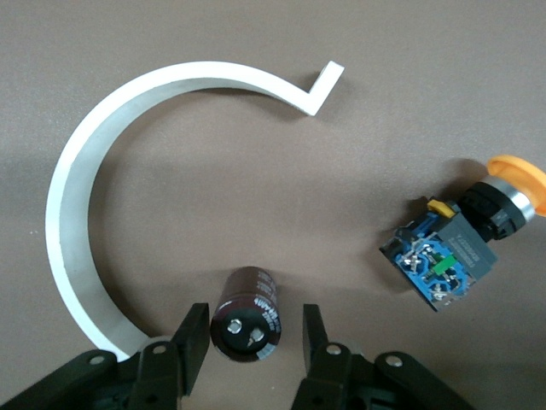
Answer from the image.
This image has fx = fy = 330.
I need to know whether the capacitor is too wide for fingers that open to 0.058 m. Is it? (yes/no) No
one word, left or right: which side of the capacitor is the white arc clamp on in the picture? Left
Compared to the white arc clamp, is the capacitor down or up on screen? Down
